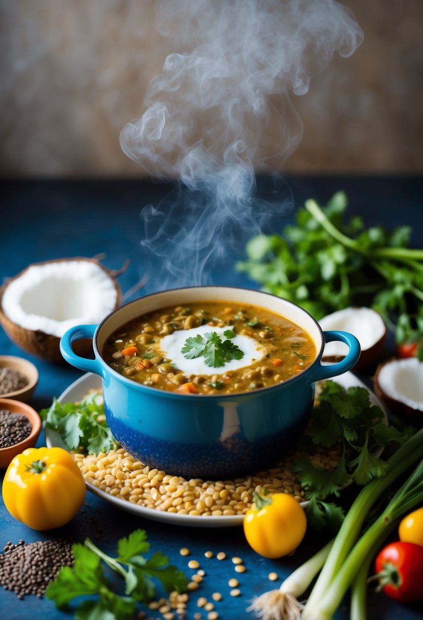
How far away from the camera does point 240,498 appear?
2043mm

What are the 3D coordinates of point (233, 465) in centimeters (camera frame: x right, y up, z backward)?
(7, -49, -205)

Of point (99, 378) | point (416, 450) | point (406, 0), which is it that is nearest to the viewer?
point (416, 450)

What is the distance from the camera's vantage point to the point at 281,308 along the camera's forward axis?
8.13ft

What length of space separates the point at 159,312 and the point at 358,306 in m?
1.36

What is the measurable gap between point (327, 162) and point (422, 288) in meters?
2.18

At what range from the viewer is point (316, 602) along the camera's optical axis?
1.69 metres

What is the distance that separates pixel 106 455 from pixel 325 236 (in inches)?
77.0

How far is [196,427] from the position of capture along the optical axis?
1941 millimetres

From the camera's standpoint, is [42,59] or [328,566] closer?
[328,566]

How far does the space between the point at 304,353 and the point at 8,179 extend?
3.69m

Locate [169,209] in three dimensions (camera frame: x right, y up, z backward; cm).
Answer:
(-29, 69, -450)

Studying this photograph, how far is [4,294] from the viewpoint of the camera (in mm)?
3094

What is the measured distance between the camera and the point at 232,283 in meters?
3.68

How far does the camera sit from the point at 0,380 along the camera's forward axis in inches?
107

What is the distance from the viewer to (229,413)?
6.31 ft

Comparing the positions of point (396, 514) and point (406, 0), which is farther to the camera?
point (406, 0)

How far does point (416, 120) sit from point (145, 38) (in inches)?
83.0

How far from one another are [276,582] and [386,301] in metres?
1.84

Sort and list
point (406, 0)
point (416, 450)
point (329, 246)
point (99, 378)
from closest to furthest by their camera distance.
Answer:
point (416, 450), point (99, 378), point (329, 246), point (406, 0)

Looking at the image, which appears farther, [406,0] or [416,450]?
[406,0]

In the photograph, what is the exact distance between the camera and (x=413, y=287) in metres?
3.27

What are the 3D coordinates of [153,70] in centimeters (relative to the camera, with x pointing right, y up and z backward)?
(-43, 175, -480)
